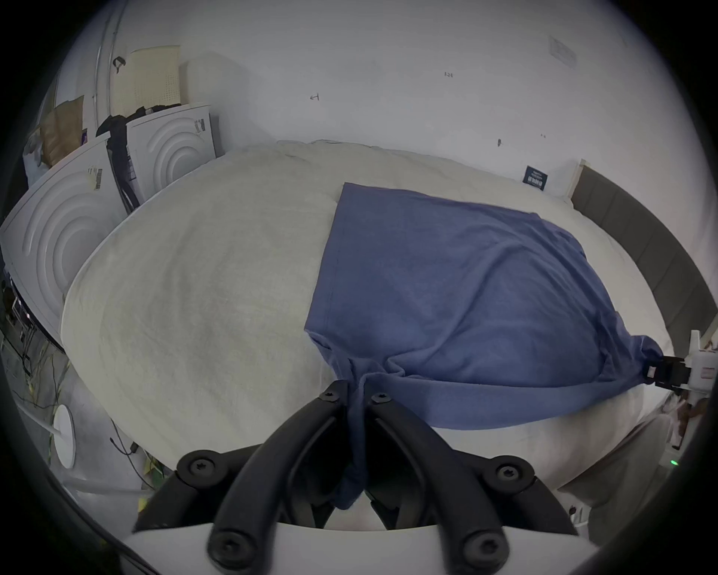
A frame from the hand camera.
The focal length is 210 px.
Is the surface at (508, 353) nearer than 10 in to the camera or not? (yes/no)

yes

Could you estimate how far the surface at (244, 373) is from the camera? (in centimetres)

16.1 cm

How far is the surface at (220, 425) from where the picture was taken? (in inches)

5.0 in

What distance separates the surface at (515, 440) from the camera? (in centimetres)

12.8 cm

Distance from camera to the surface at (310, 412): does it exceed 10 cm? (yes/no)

no

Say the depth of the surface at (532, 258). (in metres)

0.296 m

